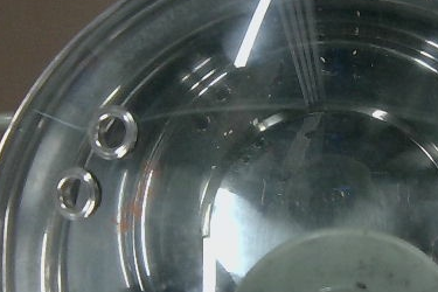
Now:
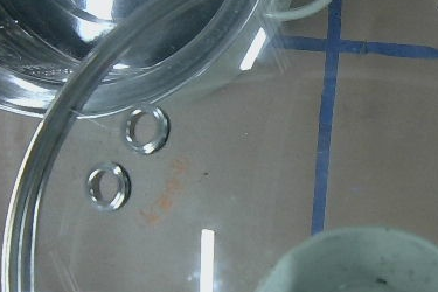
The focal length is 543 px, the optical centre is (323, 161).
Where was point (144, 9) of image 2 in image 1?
moved
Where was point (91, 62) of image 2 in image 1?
moved
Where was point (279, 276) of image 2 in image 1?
moved
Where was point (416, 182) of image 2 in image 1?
out of view
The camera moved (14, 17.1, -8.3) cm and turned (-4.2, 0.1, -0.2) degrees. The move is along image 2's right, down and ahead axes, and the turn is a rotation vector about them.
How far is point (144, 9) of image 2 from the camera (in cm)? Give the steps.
Match in image 1: it moved, so can't triangulate
Depth by eye ≈ 18.1 cm
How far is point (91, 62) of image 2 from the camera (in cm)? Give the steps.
Match in image 1: it moved, so can't triangulate
Depth by eye ≈ 17.7 cm
